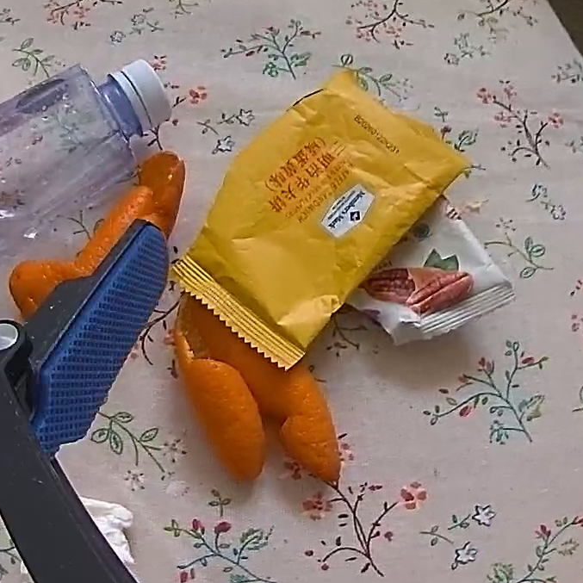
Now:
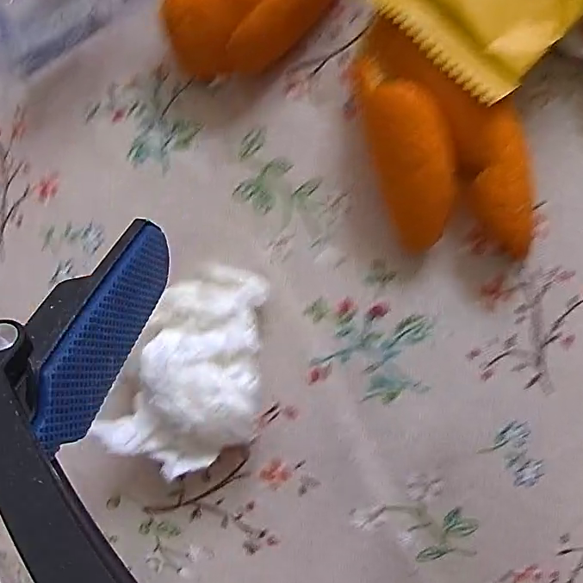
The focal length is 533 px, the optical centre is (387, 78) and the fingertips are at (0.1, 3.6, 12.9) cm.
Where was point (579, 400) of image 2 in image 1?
[411, 577]
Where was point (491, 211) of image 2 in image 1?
[299, 449]
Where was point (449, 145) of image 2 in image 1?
[254, 405]
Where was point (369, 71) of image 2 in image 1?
[185, 343]
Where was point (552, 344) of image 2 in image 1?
[375, 539]
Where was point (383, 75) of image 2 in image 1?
[194, 352]
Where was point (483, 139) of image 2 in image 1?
[282, 398]
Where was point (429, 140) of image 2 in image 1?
[237, 403]
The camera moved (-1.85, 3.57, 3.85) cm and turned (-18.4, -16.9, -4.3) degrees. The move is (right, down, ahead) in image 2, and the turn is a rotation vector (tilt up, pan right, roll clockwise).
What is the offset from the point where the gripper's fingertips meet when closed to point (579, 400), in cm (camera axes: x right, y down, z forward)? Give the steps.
Same point in image 1: (411, 577)
Lens distortion: too large to triangulate
Estimated depth ≈ 13.8 cm
Right of the camera ≈ 6.1 cm
Down from the camera ≈ 10.2 cm
From the fingertips = (right, down, depth) - fingertips = (6.1, 10.2, 13.8) - (0.1, 3.6, 12.9) = (6.0, 6.6, 0.9) cm
Would the fingertips close on that exact spot? no
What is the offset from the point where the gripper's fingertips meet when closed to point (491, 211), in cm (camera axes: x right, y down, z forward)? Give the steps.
Same point in image 1: (299, 449)
Lens distortion: too large to triangulate
Estimated depth ≈ 15.0 cm
Right of the camera ≈ 3.0 cm
Down from the camera ≈ 3.9 cm
From the fingertips = (right, down, depth) - fingertips = (3.0, 3.9, 15.0) - (0.1, 3.6, 12.9) = (2.9, 0.3, 2.1) cm
Would the fingertips close on that exact spot? no
